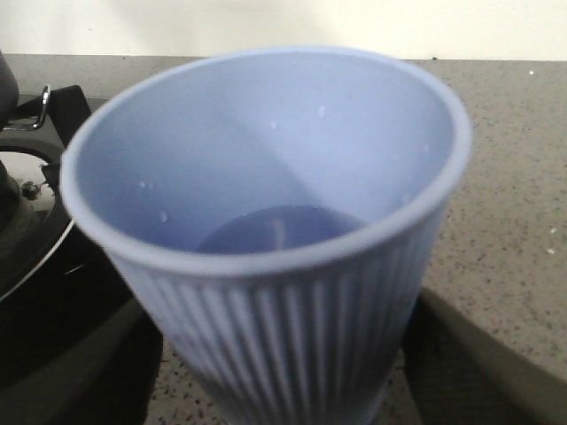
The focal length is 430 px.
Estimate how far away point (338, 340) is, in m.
0.075
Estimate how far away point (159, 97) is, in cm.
10.5
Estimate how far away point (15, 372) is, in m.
0.171
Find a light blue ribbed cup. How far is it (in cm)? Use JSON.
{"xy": [288, 334], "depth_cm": 7.1}
